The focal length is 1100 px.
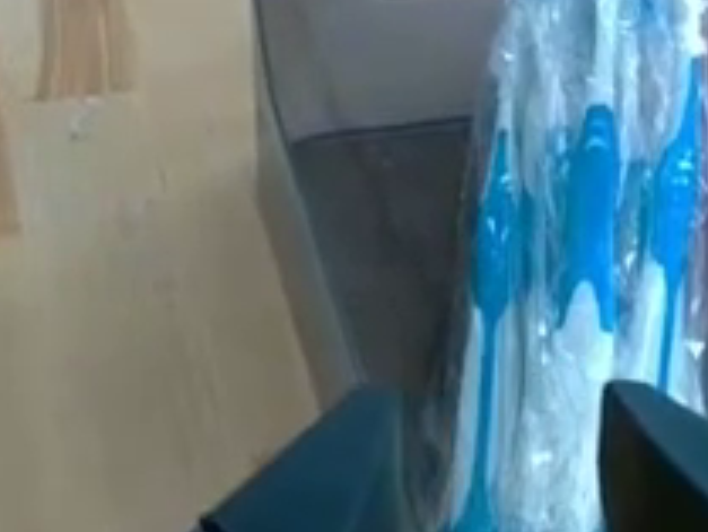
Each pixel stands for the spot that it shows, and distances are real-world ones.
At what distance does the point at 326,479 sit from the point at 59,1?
31.2cm

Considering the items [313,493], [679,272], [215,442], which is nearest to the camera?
[313,493]

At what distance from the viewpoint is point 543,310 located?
0.26 m

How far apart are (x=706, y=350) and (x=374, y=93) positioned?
0.432 feet

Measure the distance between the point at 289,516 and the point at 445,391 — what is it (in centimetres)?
19.6

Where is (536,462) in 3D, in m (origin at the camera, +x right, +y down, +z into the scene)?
(0.040, 0.043, 0.241)

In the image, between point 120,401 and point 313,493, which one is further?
point 120,401

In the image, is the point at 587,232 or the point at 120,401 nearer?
the point at 587,232

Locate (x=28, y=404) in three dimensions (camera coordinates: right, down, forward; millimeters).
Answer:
(-81, 35, 282)

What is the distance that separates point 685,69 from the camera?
263mm

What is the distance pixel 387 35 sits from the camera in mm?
318

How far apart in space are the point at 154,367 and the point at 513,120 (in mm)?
114

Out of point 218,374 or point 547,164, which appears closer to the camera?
point 547,164

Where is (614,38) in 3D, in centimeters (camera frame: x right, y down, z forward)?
(6.5, -5.6, 26.9)

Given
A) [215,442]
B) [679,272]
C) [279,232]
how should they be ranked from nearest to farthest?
1. [679,272]
2. [215,442]
3. [279,232]

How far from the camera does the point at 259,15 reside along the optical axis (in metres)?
0.27

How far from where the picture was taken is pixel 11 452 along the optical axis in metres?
0.27

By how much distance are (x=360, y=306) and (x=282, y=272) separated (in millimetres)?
24

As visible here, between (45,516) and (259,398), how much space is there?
6.0 centimetres

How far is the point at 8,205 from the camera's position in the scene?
31.6cm

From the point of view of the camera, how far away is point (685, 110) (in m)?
0.26

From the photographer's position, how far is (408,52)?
32.7cm

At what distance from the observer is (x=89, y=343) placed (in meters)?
0.29
